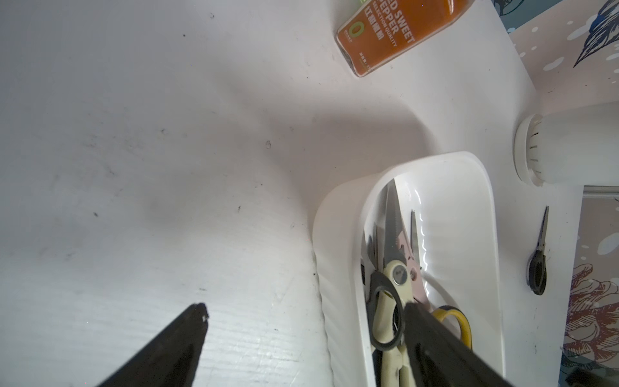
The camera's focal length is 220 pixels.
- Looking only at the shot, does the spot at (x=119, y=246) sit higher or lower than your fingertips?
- Higher.
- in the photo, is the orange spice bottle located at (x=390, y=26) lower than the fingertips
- No.
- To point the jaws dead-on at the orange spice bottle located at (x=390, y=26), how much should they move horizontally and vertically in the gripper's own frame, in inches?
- Right 2.3 inches, up 4.5 inches.
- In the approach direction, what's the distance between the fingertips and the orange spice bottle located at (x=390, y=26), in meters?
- 0.118 meters.
